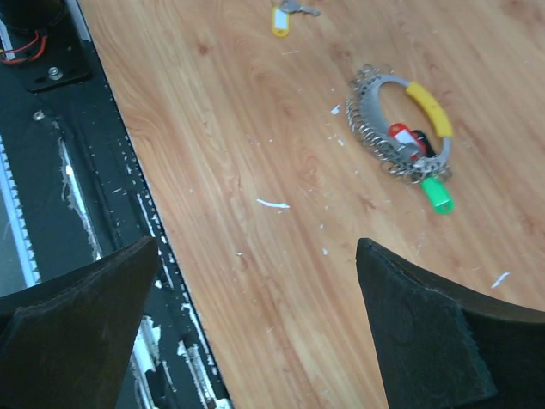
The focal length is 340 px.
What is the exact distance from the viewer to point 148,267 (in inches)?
5.48

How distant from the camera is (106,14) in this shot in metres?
0.400

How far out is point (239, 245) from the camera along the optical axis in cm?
33.4

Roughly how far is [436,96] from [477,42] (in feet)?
0.373

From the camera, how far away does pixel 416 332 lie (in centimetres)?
9.1

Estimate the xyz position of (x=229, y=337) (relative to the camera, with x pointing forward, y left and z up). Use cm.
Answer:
(30.9, 3.9, -12.3)

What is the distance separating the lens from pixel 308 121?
0.382 meters

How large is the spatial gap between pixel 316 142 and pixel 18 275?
32.3 cm

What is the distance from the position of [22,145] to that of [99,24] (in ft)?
0.566

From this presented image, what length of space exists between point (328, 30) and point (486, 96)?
0.708 ft

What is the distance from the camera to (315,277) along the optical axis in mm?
332

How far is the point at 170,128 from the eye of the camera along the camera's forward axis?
36.4cm

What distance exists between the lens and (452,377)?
7.3 centimetres

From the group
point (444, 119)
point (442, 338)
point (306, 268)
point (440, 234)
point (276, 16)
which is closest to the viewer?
point (442, 338)

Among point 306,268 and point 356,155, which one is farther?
point 356,155

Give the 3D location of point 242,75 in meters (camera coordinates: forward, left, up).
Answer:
(0.392, 0.035, 0.153)

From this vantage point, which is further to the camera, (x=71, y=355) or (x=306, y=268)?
(x=306, y=268)
